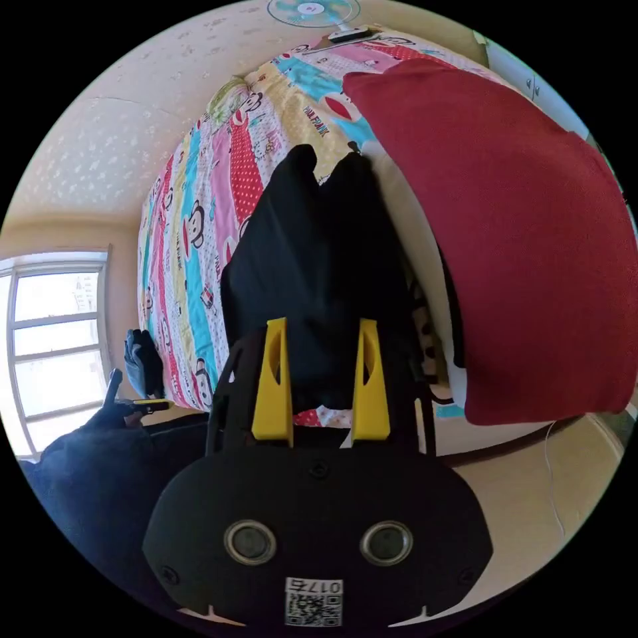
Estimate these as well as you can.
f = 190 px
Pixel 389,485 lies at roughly 4 centimeters from the camera.
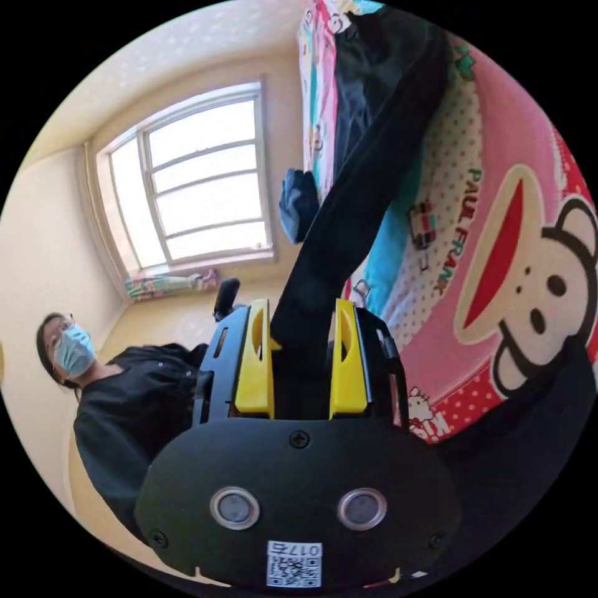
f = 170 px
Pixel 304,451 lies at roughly 4 centimeters from the camera.
